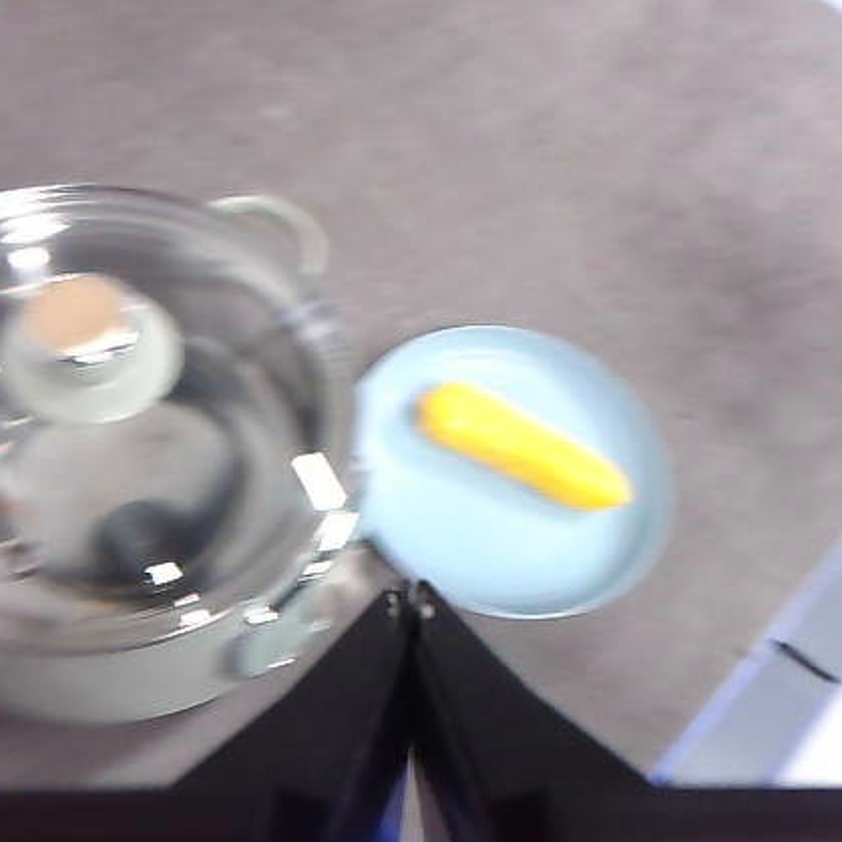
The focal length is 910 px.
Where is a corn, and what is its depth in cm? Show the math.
Location: (467, 421)
Edges: (420, 397), (629, 501)
Size in pixels = sqrt((629 - 420)^2 + (501 - 397)^2) = 233 px
Physical size ≈ 14.2 cm
Depth = focal length * physical size / size in pixels = 910 * 14.2 / 233 = 55.5 cm
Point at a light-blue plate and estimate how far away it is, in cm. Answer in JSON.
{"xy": [503, 551], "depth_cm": 54.5}
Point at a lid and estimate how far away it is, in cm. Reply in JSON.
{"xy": [119, 336], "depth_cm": 36.3}
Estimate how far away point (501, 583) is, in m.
0.533
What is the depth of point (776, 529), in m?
0.588
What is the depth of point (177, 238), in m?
0.471
